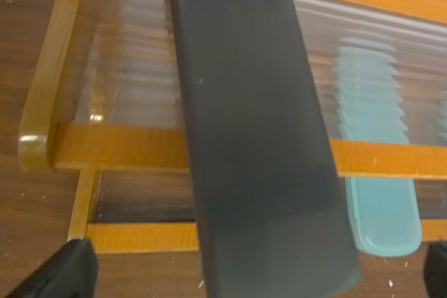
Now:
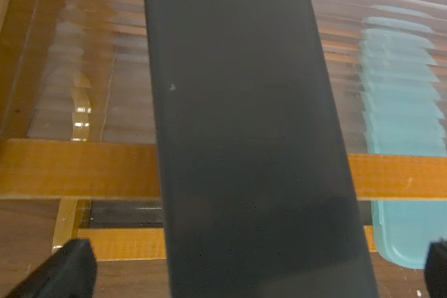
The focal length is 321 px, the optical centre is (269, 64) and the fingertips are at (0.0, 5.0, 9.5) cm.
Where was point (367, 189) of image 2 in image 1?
[343, 166]
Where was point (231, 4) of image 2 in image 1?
[240, 23]
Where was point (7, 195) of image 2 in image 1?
[71, 164]
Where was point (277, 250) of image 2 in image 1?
[278, 200]
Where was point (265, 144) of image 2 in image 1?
[267, 124]
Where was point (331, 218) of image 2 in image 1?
[316, 179]
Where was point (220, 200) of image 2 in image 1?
[235, 162]
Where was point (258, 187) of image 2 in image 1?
[263, 155]
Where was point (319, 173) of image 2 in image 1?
[307, 147]
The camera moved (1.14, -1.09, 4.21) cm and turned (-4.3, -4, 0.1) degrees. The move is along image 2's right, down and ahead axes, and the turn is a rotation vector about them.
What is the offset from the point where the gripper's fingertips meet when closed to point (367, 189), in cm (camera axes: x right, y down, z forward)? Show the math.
In image 1: (343, 166)
Lens distortion: small
Without the rotation = (343, 166) rotated by (4.3, 4, -0.1) degrees = (365, 142)
Parallax in y = 142 - 189 = -47 px
Pixels from centre = 142 - 64 = 78 px
Depth = (focal length × move down - pixels from centre × move ahead) / parallax = (321 × (-1.09) - 78 × 4.21) / (-47) = (-349.89 - 328.38) / (-47) = -678.27 / (-47) = 14.4 cm
Right of the camera ≈ 4.4 cm
Down from the camera ≈ 5.2 cm
Offset = (right, down, depth) - fingertips = (4.4, 5.2, 14.4) - (0.0, 5.0, 9.5) = (4.4, 0.2, 4.9) cm
Is that point where the fingertips would close? no
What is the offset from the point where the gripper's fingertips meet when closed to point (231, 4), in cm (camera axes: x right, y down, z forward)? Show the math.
In image 1: (240, 23)
Lens distortion: small
Without the rotation = (240, 23) rotated by (4.3, 4, -0.1) degrees = (262, -2)
Parallax in x = 262 - 231 = 31 px
Pixels from centre = 262 - 269 = -7 px
Depth = (focal length × move right - pixels from centre × move ahead) / parallax = (321 × 1.14 - (-7) × 4.21) / 31 = (365.94 - (-29.47)) / 31 = 395.41 / 31 = 12.8 cm
Right of the camera ≈ -1.5 cm
Down from the camera ≈ -2.2 cm
Offset = (right, down, depth) - fingertips = (-1.5, -2.2, 12.8) - (0.0, 5.0, 9.5) = (-1.5, -7.2, 3.3) cm
Is that point where the fingertips would close? no
